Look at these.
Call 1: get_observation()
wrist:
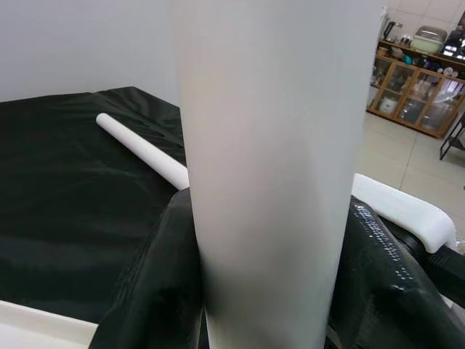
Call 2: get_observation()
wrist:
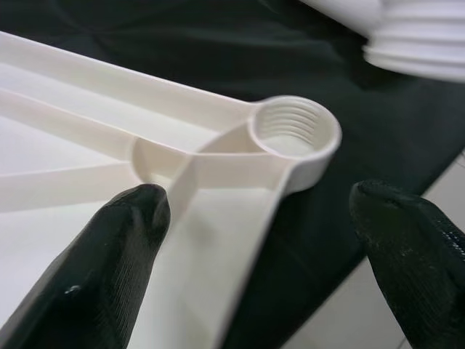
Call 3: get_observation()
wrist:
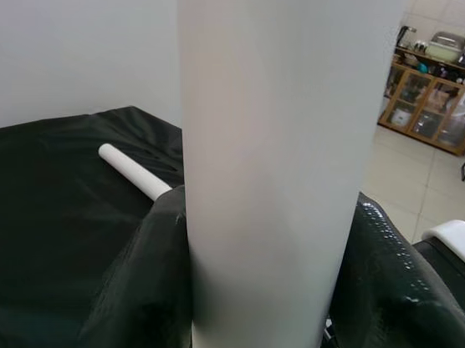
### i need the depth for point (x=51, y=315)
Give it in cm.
29.7 cm

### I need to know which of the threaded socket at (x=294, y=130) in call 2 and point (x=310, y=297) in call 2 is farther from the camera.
the threaded socket at (x=294, y=130) in call 2

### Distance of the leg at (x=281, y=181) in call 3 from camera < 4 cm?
no

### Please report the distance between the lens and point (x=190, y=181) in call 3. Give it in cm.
6.2 cm

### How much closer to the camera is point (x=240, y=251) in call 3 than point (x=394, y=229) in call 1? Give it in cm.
4.0 cm

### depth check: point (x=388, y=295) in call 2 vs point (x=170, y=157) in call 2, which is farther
point (x=170, y=157) in call 2

